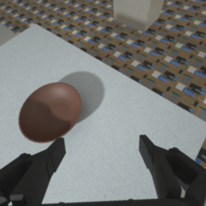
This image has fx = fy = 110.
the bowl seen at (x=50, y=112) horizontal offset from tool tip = Left by 5.8in.
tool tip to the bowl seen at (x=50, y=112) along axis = 6.6in.
